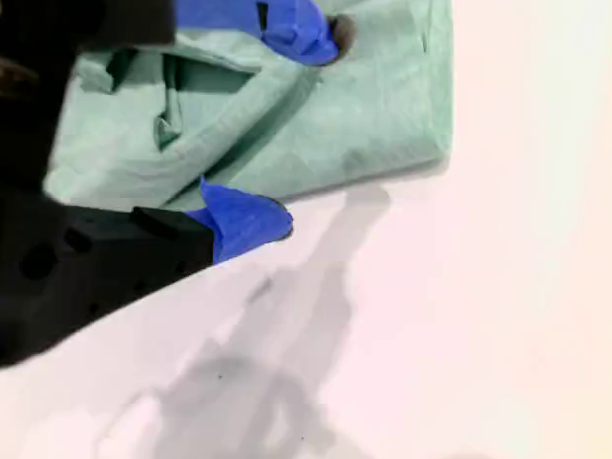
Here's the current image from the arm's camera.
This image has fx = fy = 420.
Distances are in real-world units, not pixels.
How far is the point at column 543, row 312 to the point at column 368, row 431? about 3.0 inches
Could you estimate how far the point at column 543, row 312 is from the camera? about 5.5 inches
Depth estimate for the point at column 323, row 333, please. about 6.8 inches
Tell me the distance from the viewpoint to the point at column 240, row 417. about 7.0 inches
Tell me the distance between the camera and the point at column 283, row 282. about 7.4 inches
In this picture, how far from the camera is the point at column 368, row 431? about 6.1 inches
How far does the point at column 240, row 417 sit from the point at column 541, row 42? about 8.1 inches
